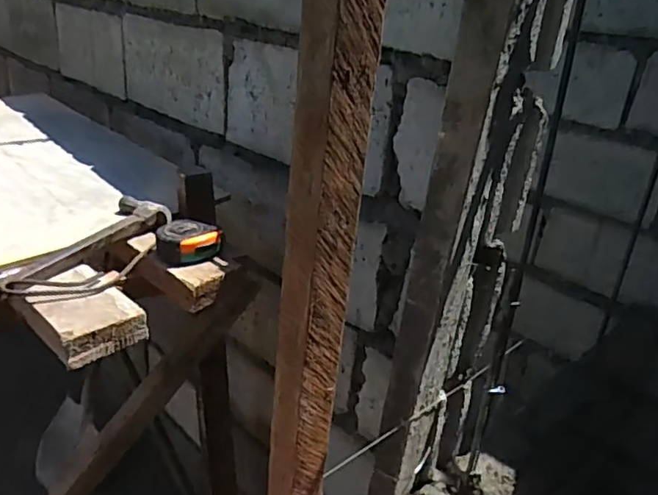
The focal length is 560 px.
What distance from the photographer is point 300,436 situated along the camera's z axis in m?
0.548

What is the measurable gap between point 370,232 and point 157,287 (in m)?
0.337

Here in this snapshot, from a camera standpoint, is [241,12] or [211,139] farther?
[211,139]

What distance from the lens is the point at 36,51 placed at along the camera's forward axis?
5.504 feet

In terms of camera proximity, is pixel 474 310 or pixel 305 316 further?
pixel 474 310

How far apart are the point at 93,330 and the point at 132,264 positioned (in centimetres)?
17.9

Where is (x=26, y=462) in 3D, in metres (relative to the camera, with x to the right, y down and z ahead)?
(-0.884, 0.626, 1.600)

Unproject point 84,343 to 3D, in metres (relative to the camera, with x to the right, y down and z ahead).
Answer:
(-0.291, 0.114, 0.654)

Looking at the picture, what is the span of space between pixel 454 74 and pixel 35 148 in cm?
90.8

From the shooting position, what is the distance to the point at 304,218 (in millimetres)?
456

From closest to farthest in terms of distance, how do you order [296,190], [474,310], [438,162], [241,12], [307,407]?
[296,190]
[307,407]
[438,162]
[474,310]
[241,12]

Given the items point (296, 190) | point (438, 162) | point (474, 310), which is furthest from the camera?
point (474, 310)

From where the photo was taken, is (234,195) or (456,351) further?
(234,195)

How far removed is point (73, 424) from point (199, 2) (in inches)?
50.95

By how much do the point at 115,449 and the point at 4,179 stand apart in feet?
1.717

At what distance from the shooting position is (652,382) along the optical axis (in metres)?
1.474

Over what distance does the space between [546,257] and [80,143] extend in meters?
1.279

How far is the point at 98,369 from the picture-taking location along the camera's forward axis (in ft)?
5.061

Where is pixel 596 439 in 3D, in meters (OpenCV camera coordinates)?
(0.739, 0.529, 1.552)

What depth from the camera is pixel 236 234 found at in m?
1.150

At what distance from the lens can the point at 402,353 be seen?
0.783 metres

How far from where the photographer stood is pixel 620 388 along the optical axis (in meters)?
1.524

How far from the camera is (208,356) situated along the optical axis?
1.025 meters
